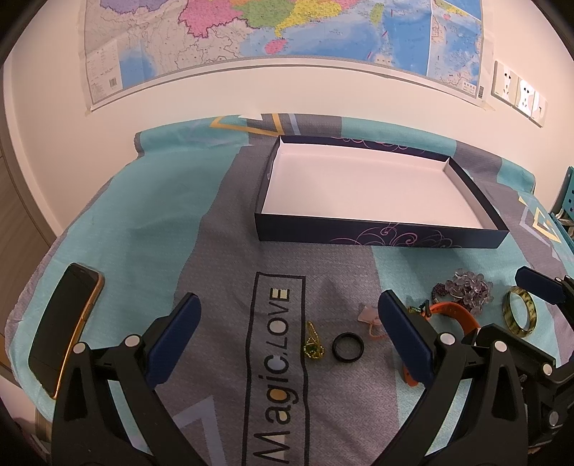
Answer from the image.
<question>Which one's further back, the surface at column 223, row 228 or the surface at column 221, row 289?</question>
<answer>the surface at column 223, row 228</answer>
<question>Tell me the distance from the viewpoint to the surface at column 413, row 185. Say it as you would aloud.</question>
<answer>twenty-seven centimetres</answer>
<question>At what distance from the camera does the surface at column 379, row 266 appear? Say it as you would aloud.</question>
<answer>eighteen centimetres</answer>
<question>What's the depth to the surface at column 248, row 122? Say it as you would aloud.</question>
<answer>thirty-six centimetres</answer>
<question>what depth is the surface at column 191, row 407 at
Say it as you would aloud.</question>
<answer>ten centimetres</answer>
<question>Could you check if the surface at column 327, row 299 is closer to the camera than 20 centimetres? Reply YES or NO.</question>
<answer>YES</answer>
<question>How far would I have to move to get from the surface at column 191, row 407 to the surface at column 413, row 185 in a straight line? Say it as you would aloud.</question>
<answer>thirty-four centimetres</answer>
